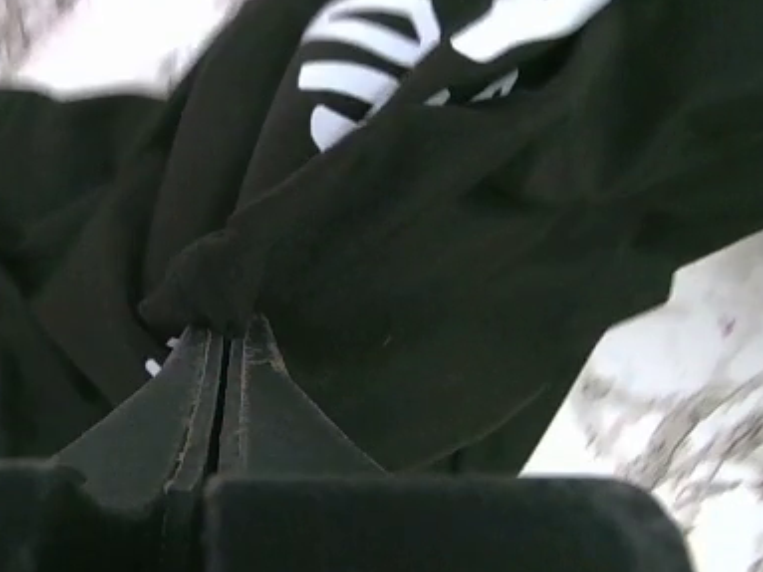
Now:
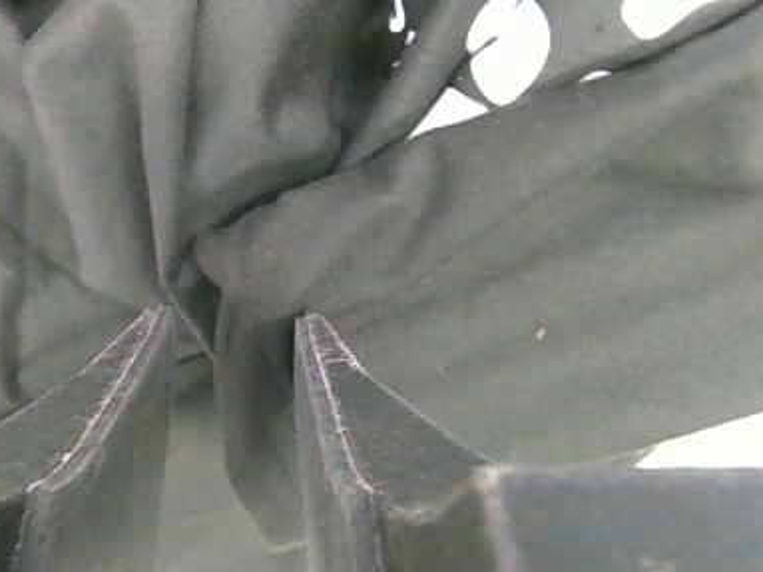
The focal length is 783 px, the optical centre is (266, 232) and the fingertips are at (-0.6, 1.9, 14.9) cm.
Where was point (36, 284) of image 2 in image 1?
[25, 442]
